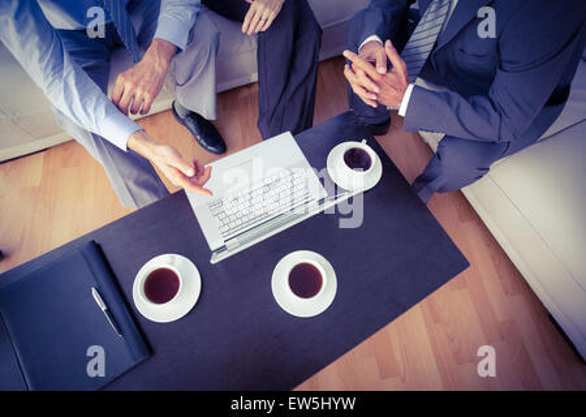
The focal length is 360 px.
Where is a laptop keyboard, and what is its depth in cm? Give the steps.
Pixel: (261, 202)
Opposite edges: (218, 219), (306, 181)
Size in pixels = √((306 - 218)² + (219 - 181)²) = 96 px
True size ≈ 21.8 cm
Distance from the camera = focal length · true size / size in pixels = 360 · 21.8 / 96 = 81.8 cm
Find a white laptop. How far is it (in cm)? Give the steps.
Pixel: (257, 196)
Opposite edges: (203, 232), (306, 162)
Size in pixels = √((306 - 203)² + (232 - 162)²) = 125 px
True size ≈ 28.3 cm
Distance from the camera = focal length · true size / size in pixels = 360 · 28.3 / 125 = 81.5 cm
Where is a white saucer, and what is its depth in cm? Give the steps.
Pixel: (180, 299)
Opposite edges: (149, 318), (190, 261)
Size in pixels = √((190 - 149)² + (318 - 261)²) = 70 px
True size ≈ 14.1 cm
Distance from the camera = focal length · true size / size in pixels = 360 · 14.1 / 70 = 72.5 cm
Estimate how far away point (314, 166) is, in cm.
84.6
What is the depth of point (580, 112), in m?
0.986
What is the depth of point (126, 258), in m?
0.755
